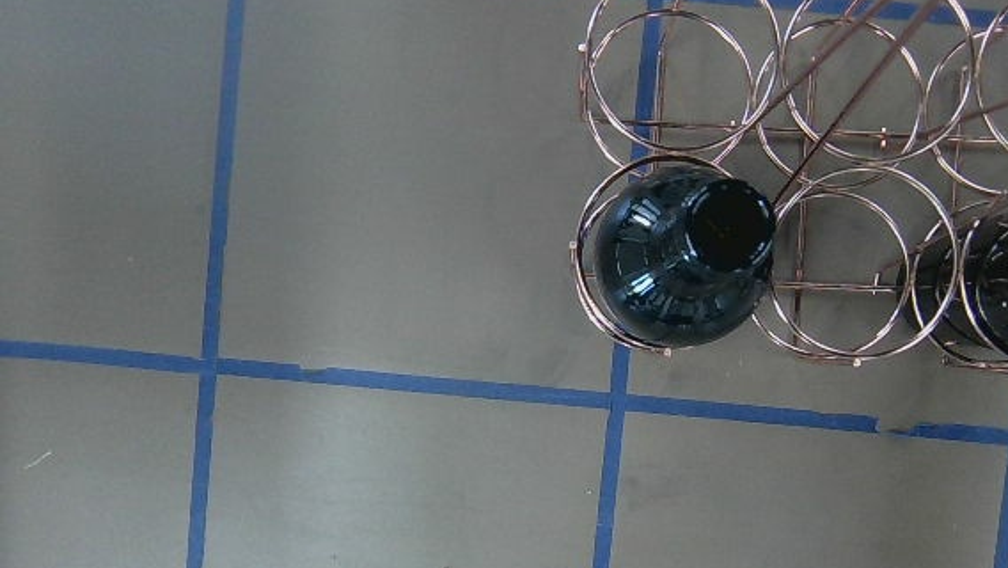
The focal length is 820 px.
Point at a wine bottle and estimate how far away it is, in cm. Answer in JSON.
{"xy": [684, 240], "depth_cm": 23.1}
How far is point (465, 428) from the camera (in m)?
0.49
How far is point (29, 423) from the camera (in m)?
0.49
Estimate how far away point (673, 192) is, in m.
0.31
